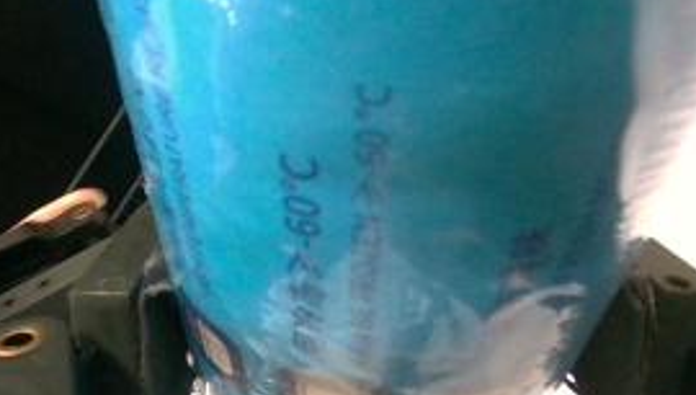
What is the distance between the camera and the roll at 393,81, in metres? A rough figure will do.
0.04 m
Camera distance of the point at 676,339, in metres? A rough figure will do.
0.07 m
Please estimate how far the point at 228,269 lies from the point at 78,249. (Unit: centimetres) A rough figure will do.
13 cm
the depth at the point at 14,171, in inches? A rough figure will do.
44 in
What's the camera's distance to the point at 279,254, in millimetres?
57 mm
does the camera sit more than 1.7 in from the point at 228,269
Yep
